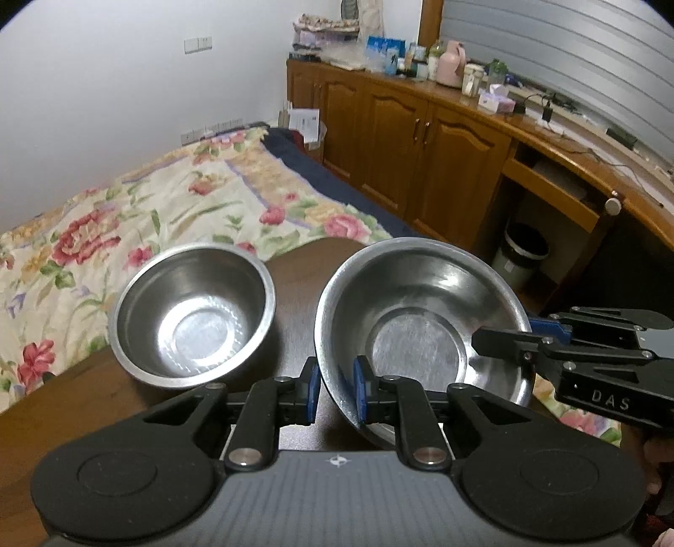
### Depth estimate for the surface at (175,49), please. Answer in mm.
1140

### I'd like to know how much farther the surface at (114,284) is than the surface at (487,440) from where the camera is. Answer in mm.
532

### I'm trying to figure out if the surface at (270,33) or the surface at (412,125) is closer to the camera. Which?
surface at (412,125)

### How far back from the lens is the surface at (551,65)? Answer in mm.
866

